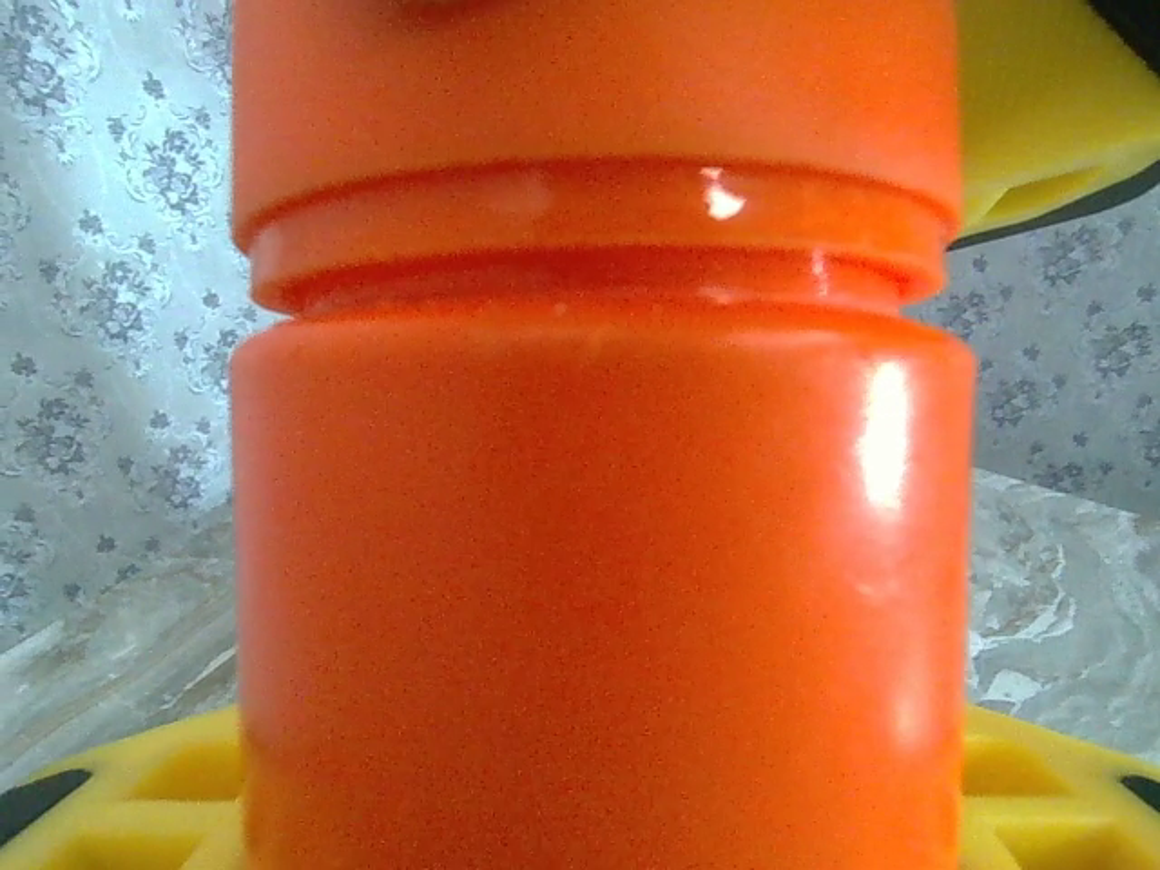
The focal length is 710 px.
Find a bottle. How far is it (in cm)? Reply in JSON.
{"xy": [602, 439], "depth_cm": 4.4}
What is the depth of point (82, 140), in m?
0.386
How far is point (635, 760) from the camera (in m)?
0.046
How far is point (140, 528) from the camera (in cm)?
47.8
